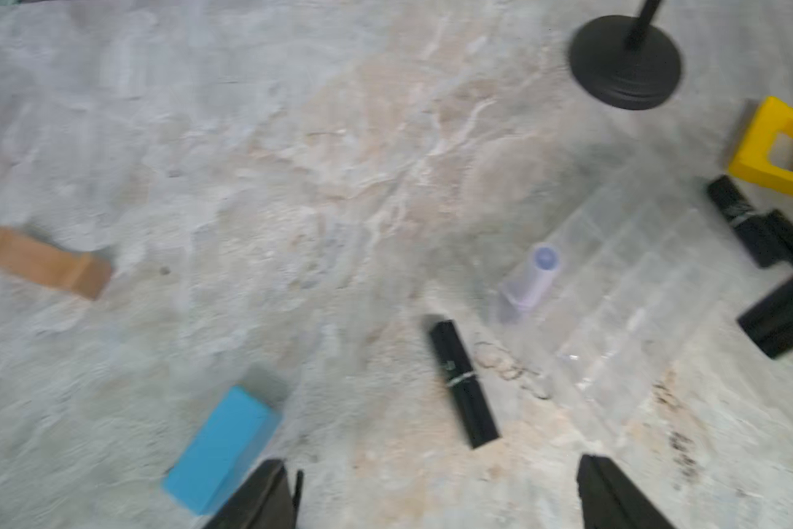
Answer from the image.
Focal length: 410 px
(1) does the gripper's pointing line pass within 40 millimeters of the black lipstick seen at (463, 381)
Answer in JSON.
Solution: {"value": false}
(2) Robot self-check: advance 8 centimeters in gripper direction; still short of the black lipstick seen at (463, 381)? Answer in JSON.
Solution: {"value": true}
